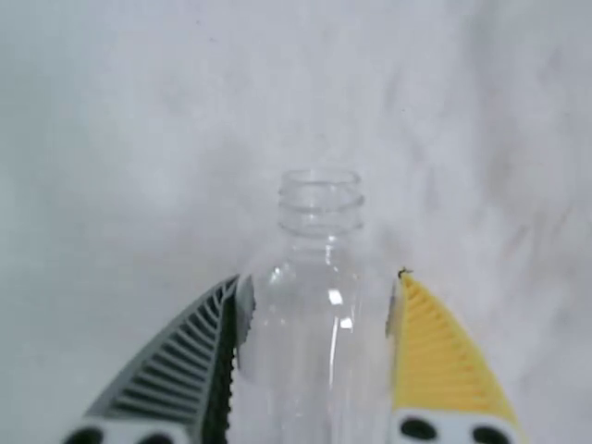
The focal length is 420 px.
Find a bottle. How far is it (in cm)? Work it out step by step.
Pixel: (287, 367)
Edge pixels: (236, 304), (387, 311)
Size in pixels = √((387 − 236)² + (311 − 304)²) = 151 px
Physical size ≈ 4.9 cm
Depth = focal length × physical size / size in pixels = 420 × 4.9 / 151 = 13.6 cm
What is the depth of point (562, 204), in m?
0.129
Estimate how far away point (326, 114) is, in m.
0.134
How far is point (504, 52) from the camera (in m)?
0.125
